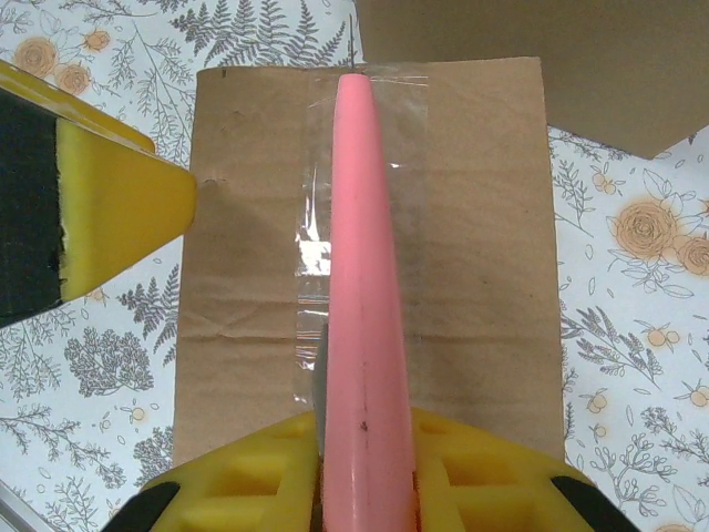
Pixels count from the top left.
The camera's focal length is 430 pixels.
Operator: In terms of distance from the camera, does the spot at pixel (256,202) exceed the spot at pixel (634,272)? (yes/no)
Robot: no
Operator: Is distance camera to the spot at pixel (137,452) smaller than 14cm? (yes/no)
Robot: no
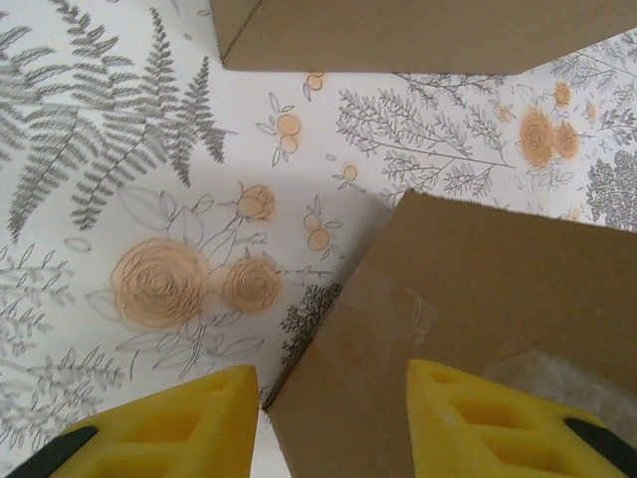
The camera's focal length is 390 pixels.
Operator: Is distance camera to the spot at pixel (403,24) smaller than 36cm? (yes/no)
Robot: yes
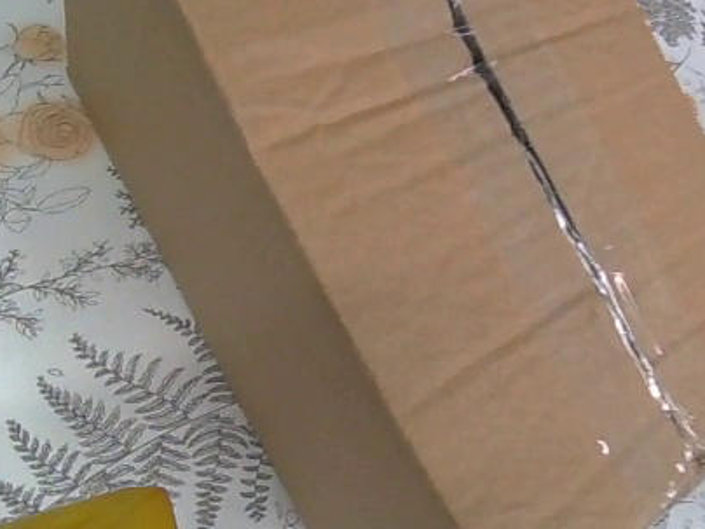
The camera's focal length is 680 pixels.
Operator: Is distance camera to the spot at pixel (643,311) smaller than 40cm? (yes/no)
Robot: yes
